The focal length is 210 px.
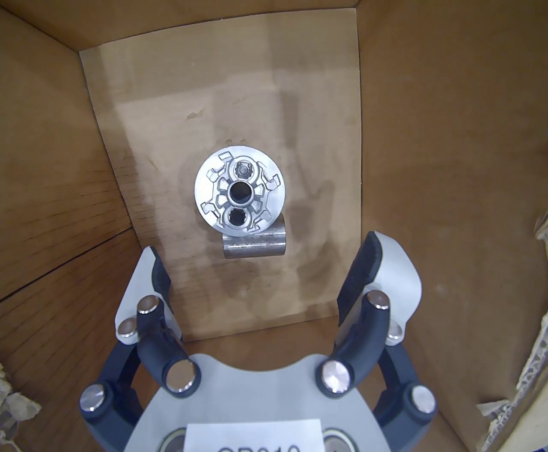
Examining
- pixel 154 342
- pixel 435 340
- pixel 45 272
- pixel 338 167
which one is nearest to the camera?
pixel 154 342

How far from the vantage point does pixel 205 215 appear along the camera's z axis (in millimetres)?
135

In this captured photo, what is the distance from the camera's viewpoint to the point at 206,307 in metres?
0.214

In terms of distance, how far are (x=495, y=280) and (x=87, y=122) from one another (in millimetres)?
268

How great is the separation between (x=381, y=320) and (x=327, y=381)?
1.16 inches

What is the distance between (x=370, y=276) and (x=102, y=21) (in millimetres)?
214

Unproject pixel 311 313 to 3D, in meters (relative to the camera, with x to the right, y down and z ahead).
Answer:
(0.046, 0.100, 0.230)

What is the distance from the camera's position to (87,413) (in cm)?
5.5

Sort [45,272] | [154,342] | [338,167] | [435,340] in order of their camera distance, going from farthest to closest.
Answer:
[338,167], [435,340], [45,272], [154,342]

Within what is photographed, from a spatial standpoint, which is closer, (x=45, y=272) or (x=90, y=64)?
(x=45, y=272)

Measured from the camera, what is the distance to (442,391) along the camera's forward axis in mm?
127

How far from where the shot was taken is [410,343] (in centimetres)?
15.7

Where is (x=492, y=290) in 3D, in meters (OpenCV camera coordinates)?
(0.106, 0.031, 0.090)

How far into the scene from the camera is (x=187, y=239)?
190 mm

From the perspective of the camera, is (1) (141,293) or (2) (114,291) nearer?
(1) (141,293)

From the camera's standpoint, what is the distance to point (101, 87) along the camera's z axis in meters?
0.145

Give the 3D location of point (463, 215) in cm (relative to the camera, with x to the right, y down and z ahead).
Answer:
(10.0, -0.5, 10.0)

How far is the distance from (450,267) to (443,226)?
0.079 feet

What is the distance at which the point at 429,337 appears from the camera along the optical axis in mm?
137

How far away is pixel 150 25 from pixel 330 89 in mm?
138

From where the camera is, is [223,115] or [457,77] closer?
[457,77]

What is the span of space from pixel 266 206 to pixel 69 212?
121mm

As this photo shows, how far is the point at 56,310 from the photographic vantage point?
0.334 feet
